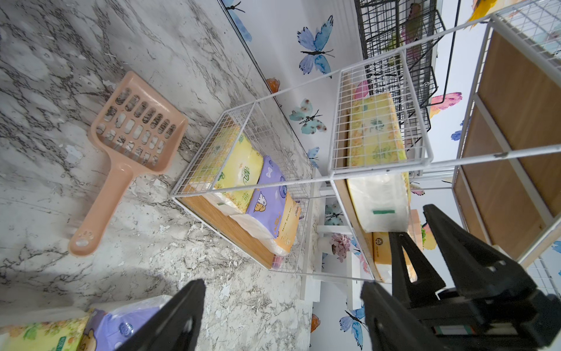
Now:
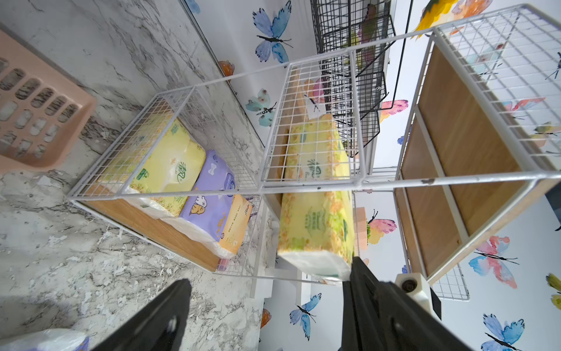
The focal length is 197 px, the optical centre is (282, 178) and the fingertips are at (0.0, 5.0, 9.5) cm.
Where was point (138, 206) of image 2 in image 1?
[215, 203]
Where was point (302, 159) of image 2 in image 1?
[366, 149]
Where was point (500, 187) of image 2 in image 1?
out of view
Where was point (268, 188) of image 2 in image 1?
[339, 174]
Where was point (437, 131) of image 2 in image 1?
[503, 116]
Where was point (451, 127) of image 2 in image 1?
[521, 109]
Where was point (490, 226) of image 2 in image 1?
out of view
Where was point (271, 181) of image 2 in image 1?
[340, 169]
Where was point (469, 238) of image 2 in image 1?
[554, 219]
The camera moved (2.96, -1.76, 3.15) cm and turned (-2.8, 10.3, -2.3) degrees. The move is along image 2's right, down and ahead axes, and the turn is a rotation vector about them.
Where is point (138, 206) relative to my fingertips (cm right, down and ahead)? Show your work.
Same point in image 1: (215, 203)
Lens distortion: small
Without the rotation = (215, 203) rotated by (2.8, -10.3, 2.3) degrees = (172, 191)
Parallax in x = 172 − 138 = 34 px
Pixels from centre = 172 − 282 = -110 px
Depth = (focal length × move right − pixels from centre × move ahead) ÷ parallax = (197 × 2.96 − (-110) × 3.15) ÷ 34 = (583.12 − (-346.5)) ÷ 34 = 929.62 ÷ 34 = 27.3 cm
Right of the camera ≈ -20.1 cm
Down from the camera ≈ 3.5 cm
From the fingertips = (right, down, depth) − fingertips = (-20.1, 3.5, 27.3) − (0.0, 5.0, 9.5) = (-20.1, -1.5, 17.8) cm
Would the fingertips close on that exact spot? no
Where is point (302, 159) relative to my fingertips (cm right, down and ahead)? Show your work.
Same point in image 1: (366, 149)
Lens distortion: small
Without the rotation = (366, 149) rotated by (2.8, -10.3, 2.3) degrees = (328, 144)
Parallax in x = 328 − 302 = 26 px
Pixels from centre = 328 − 282 = 46 px
Depth = (focal length × move right − pixels from centre × move ahead) ÷ parallax = (197 × 2.96 − 46 × 3.15) ÷ 26 = (583.12 − 144.9) ÷ 26 = 438.22 ÷ 26 = 16.9 cm
Right of the camera = (x − centre x) × depth ÷ focal length = (302 − 282) × 16.9 ÷ 197 = 1.7 cm
Down from the camera = (y − centre y) × depth ÷ focal length = (159 − 178) × 16.9 ÷ 197 = -1.6 cm
From the fingertips = (right, down, depth) − fingertips = (1.7, -1.6, 16.9) − (0.0, 5.0, 9.5) = (1.7, -6.6, 7.4) cm
Would the fingertips close on that exact spot? no
